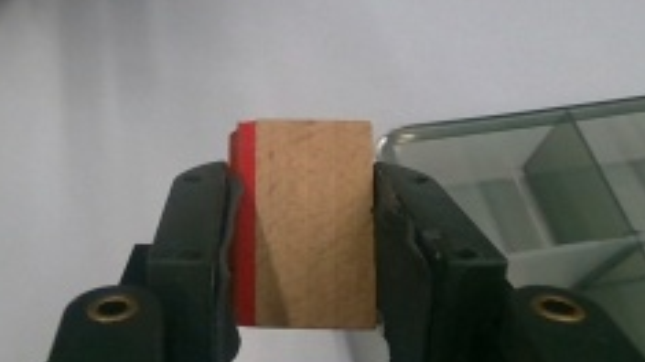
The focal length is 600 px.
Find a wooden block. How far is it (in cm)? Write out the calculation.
Location: (300, 160)
Edge pixels: (303, 122), (303, 324)
Span in pixels = 324 - 122 = 202 px
Physical span: about 3.1 cm
Depth = focal length * physical span / span in pixels = 600 * 3.1 / 202 = 9.2 cm
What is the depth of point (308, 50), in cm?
26.3
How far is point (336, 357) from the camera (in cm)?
19.4
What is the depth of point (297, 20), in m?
0.272
